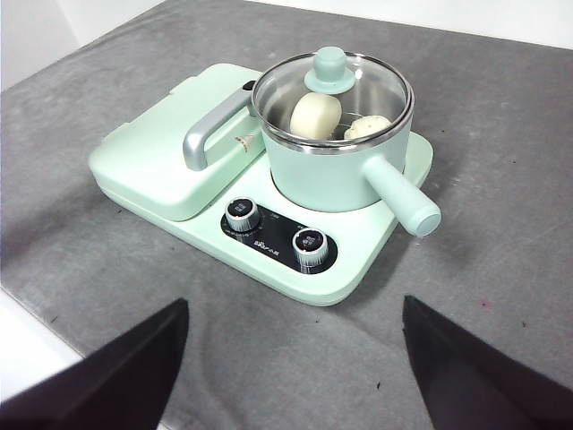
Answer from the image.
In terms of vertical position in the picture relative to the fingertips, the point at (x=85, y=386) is further down.
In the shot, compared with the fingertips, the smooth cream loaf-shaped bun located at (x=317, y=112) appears higher.
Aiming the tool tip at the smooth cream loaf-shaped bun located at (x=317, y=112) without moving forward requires 2.5 centimetres right and 1.7 centimetres up.
